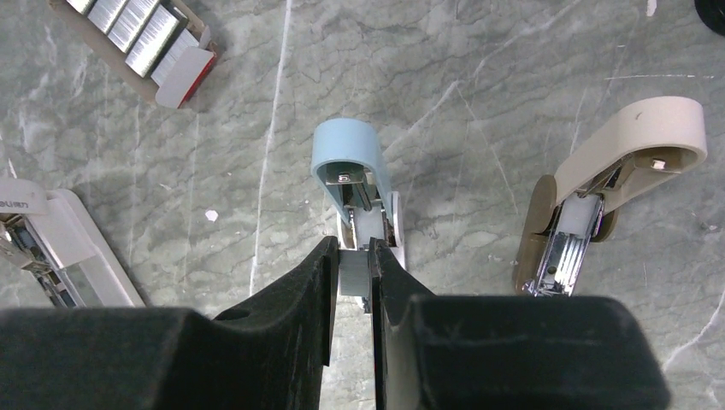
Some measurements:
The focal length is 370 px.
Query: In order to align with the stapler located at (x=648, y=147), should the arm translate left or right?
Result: right
